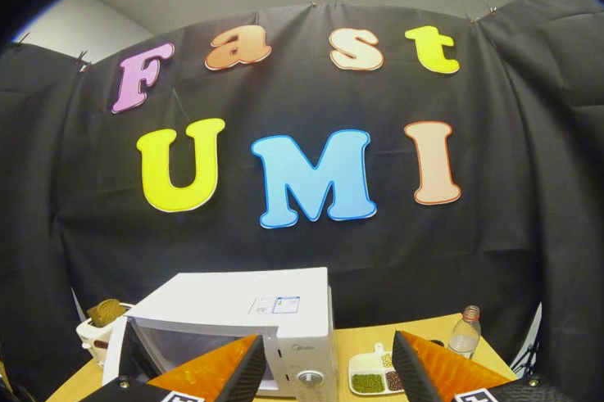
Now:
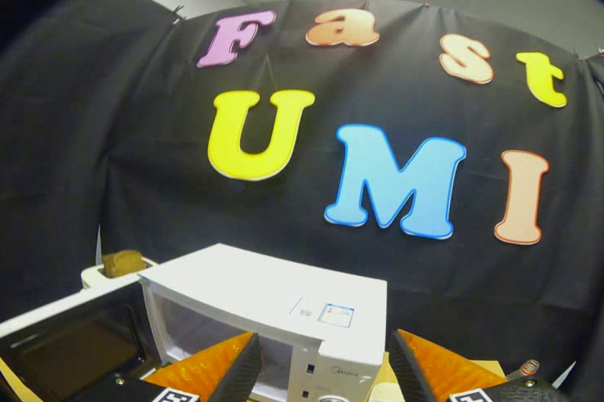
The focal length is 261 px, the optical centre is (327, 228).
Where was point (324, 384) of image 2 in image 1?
[294, 362]
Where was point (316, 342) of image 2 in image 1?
[274, 329]
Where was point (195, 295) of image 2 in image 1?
[173, 319]
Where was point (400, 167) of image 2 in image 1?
[314, 165]
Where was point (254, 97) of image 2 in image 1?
[171, 133]
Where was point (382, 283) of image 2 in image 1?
[322, 269]
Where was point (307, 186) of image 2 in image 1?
[239, 202]
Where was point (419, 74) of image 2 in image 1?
[314, 76]
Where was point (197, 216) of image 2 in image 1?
[154, 252]
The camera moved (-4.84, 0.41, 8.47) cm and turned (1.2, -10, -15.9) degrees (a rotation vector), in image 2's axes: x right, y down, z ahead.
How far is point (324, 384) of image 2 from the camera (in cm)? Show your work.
Match in image 1: (294, 362)
Lens distortion: too large to triangulate
Depth by eye ≈ 28.8 cm
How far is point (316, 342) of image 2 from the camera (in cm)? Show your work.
Match in image 1: (274, 329)
Lens distortion: too large to triangulate
Depth by eye ≈ 30.0 cm
